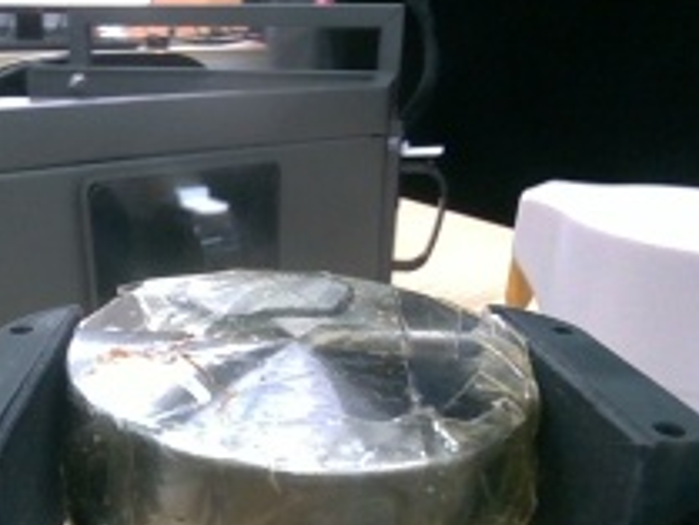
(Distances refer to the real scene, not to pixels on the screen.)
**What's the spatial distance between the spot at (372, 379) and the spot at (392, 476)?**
about 1.7 cm

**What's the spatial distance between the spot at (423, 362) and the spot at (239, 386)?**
about 2.3 cm

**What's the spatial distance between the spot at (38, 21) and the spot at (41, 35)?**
about 3.4 cm

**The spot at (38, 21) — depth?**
about 184.4 cm

